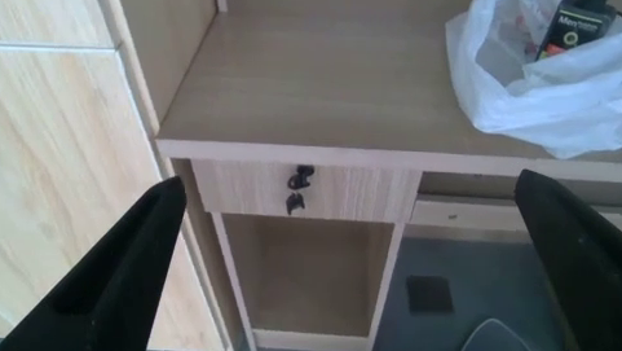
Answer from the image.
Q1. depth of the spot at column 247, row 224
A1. Its depth is about 805 millimeters.

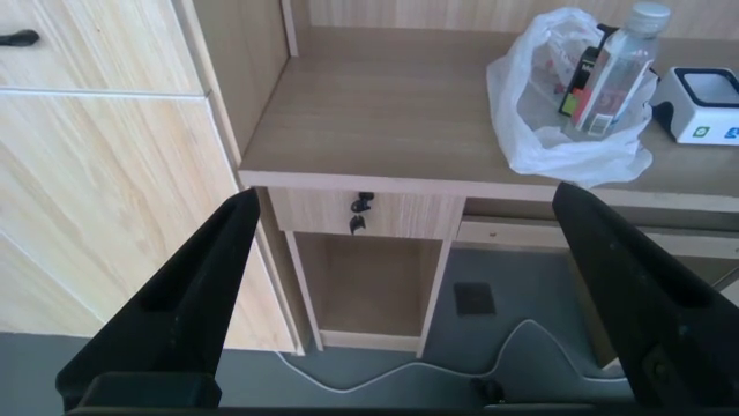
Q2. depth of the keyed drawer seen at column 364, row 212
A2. Its depth is about 565 millimeters.

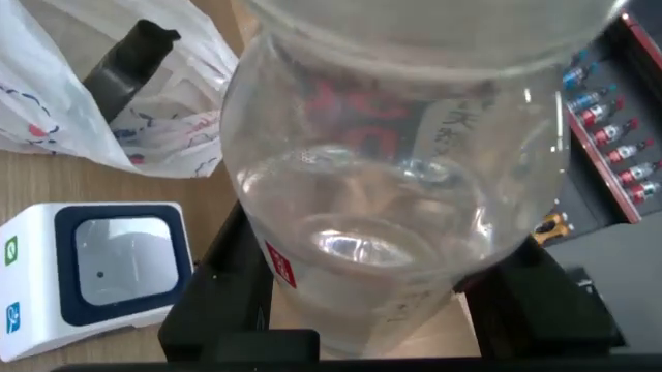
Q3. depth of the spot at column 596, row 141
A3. Its depth is about 1623 millimeters.

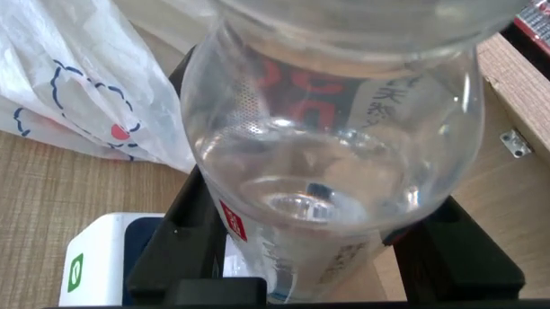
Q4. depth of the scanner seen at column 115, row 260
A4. Its depth is about 153 millimeters.

